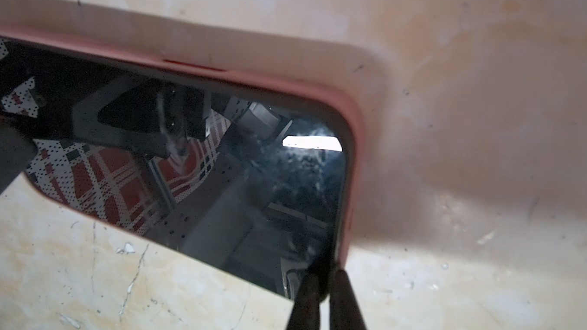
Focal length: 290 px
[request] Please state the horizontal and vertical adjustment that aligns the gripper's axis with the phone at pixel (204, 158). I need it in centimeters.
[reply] 3.7 cm to the left / 3.8 cm up
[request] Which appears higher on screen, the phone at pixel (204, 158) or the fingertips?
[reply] the phone at pixel (204, 158)
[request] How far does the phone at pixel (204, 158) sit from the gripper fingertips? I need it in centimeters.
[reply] 5.6 cm
